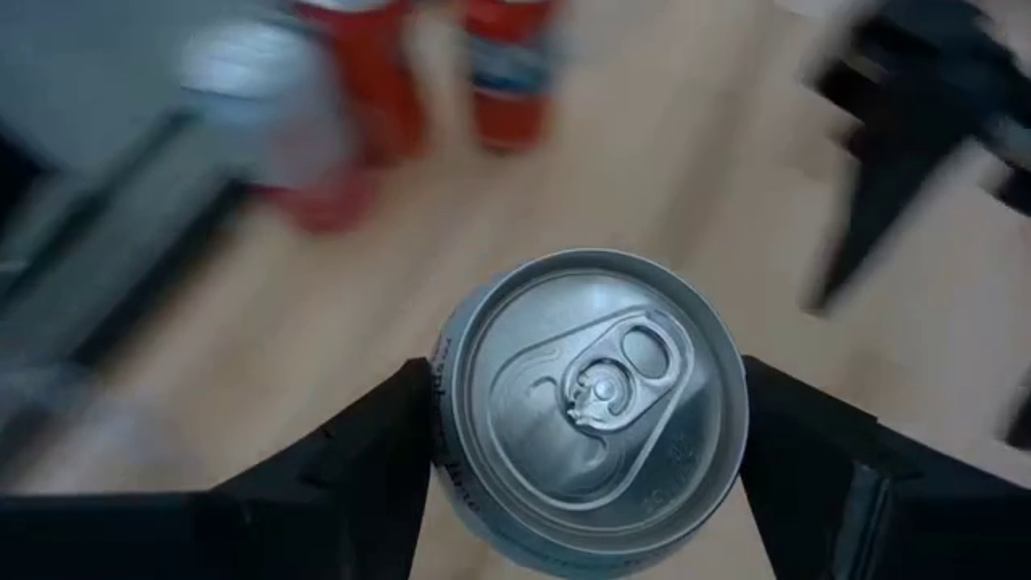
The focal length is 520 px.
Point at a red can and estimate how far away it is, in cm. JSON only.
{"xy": [509, 26], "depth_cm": 27.0}
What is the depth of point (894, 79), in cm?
17.5
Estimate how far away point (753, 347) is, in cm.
31.4
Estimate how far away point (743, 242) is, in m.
0.34
